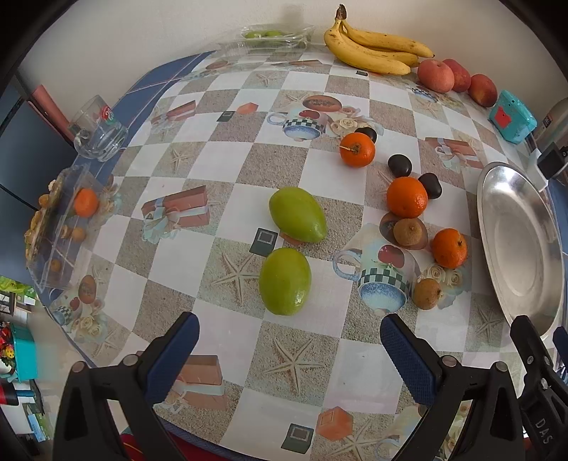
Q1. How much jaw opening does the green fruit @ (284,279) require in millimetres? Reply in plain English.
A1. The green fruit @ (284,279) is roughly 38 millimeters across.

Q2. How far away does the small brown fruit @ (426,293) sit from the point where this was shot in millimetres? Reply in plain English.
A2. In this image, the depth of the small brown fruit @ (426,293) is roughly 149 millimeters.

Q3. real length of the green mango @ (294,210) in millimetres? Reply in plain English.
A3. At its longest, the green mango @ (294,210) measures roughly 53 millimeters.

